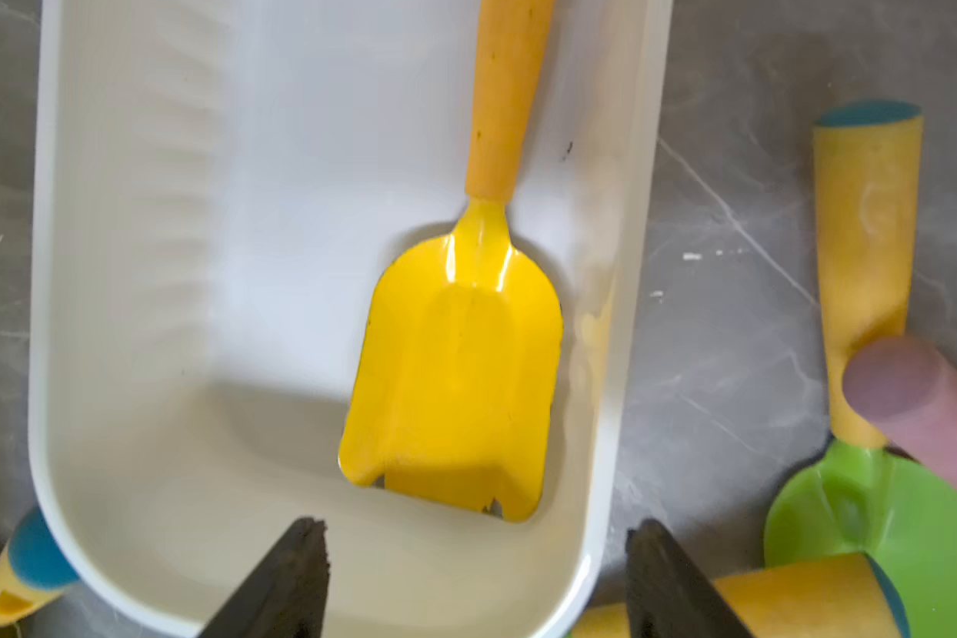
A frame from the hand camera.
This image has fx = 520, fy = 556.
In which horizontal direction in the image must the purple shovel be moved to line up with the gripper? Left
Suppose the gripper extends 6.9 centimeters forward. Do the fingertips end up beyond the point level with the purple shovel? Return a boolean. True
